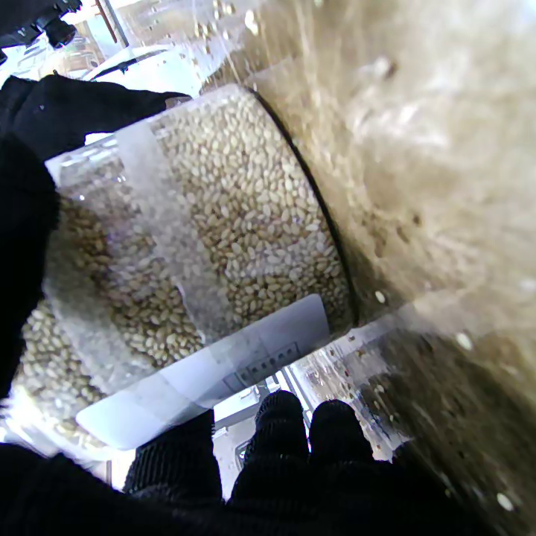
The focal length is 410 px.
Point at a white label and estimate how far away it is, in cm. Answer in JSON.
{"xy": [163, 400], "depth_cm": 8.5}
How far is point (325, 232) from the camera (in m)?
0.09
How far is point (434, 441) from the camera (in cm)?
9.3
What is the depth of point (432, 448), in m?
0.10
